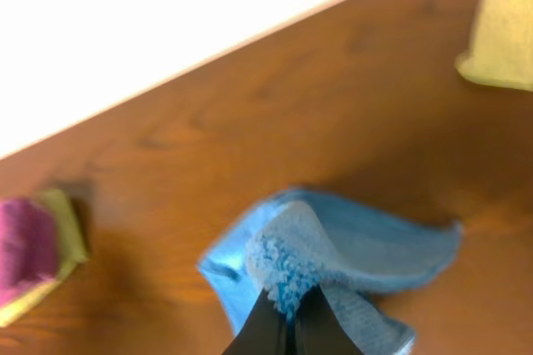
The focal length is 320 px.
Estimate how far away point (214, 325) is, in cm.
33.8
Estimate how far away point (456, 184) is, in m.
0.301
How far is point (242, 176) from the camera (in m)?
0.394
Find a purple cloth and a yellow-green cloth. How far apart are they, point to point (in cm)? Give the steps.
Purple cloth: at (15, 251), depth ≈ 37.8 cm
Yellow-green cloth: at (52, 198), depth ≈ 46.7 cm
Gap in the image plane ≈ 6.1 cm
Depth gap = 46.7 − 37.8 = 8.9 cm
Distance = √(gap in the image plane² + depth gap²) = √(6.1² + 8.9²) = 10.8 cm
